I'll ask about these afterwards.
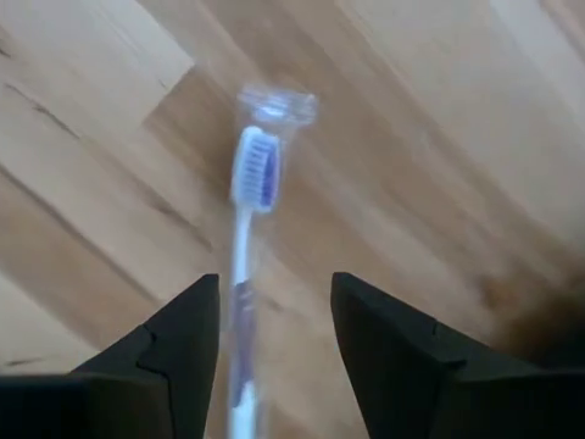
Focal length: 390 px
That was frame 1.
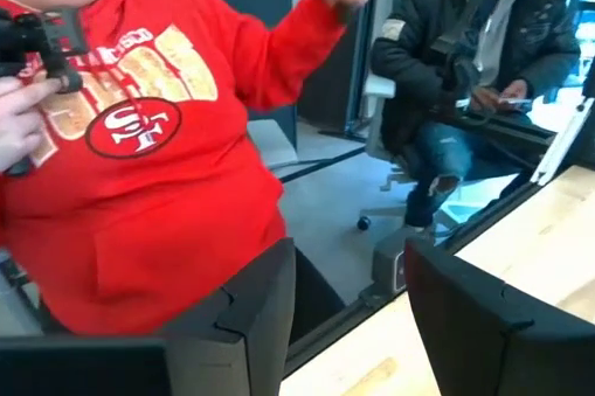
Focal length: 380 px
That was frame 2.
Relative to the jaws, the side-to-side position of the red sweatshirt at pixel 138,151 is eight inches left.
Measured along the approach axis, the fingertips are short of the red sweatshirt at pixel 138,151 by twelve inches.
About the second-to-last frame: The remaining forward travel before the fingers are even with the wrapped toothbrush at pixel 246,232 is three inches.
